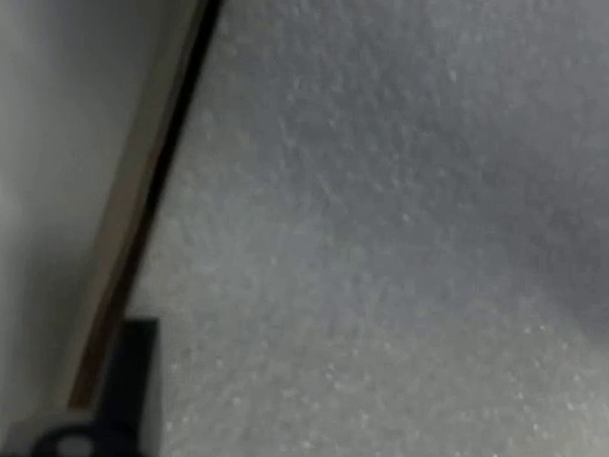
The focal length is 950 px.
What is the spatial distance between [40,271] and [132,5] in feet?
0.193

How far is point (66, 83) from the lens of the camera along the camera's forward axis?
19.3cm

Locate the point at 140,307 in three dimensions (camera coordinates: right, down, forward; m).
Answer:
(-0.033, 0.016, 0.188)

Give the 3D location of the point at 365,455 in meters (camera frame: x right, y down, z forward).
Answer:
(0.013, 0.048, 0.202)

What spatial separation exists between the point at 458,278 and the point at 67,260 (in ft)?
0.271

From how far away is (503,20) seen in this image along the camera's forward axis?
194 millimetres

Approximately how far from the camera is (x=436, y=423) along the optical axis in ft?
0.671

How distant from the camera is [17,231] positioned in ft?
0.639

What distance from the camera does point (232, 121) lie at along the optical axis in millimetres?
186

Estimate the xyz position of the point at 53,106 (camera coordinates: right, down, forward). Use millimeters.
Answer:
(-52, -25, 193)

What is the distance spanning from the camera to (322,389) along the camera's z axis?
19.8 centimetres

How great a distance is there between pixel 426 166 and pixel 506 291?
0.033 meters

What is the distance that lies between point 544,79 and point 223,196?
70 millimetres

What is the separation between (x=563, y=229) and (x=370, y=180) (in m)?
0.043

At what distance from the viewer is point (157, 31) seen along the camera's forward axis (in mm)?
197

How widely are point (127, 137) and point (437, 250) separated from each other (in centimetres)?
6.9

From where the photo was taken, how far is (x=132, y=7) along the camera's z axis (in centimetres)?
19.4

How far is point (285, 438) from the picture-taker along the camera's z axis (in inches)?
7.76
